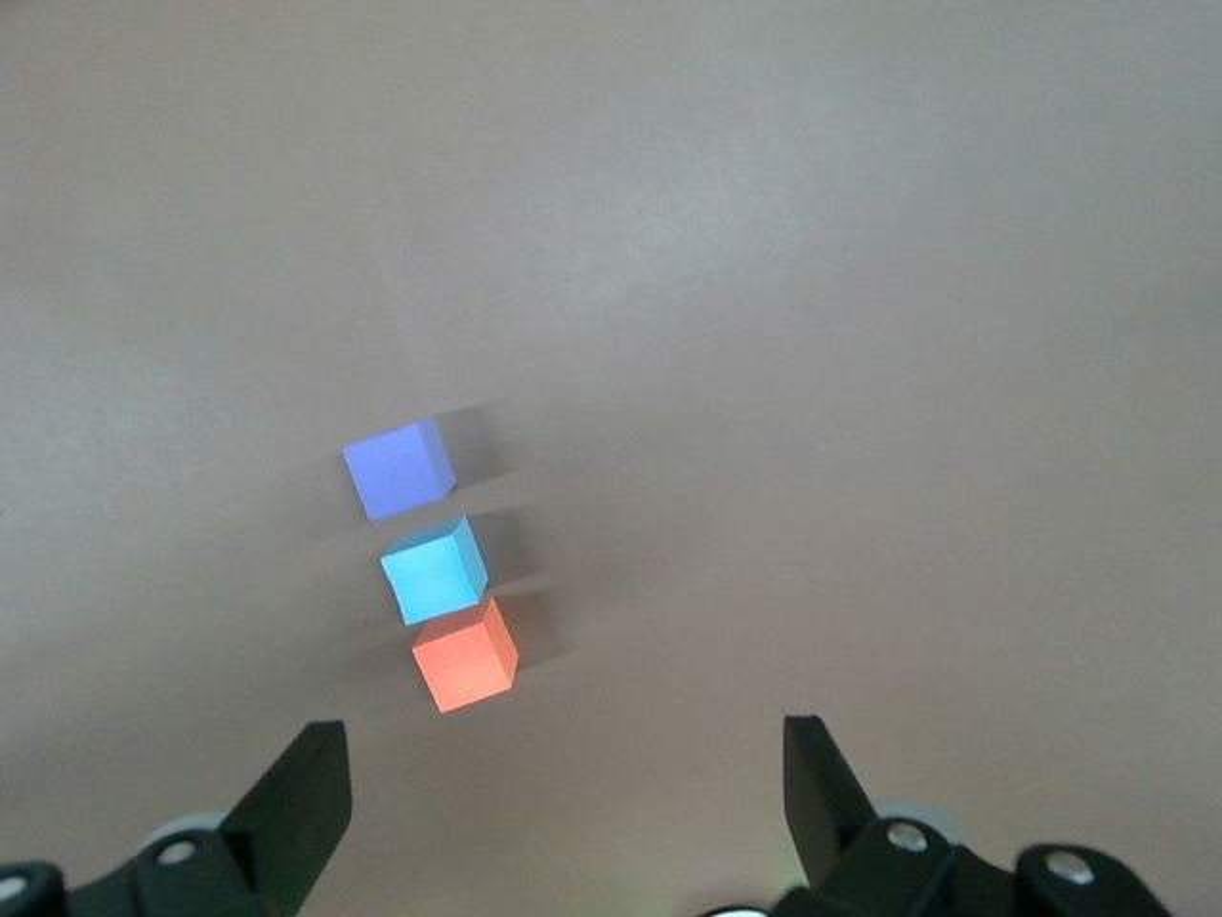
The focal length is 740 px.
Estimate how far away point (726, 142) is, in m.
0.57
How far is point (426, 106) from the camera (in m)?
0.56
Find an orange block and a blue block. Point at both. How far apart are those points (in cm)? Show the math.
Orange block: pixel (464, 650), depth ≈ 58.6 cm
Blue block: pixel (434, 568), depth ≈ 56.8 cm
Gap in the image plane ≈ 7.1 cm
Depth gap = 58.6 - 56.8 = 1.8 cm
Distance = sqrt(gap in the image plane^2 + depth gap^2) = sqrt(7.1^2 + 1.8^2) = 7.3 cm
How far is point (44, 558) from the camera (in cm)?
61.6
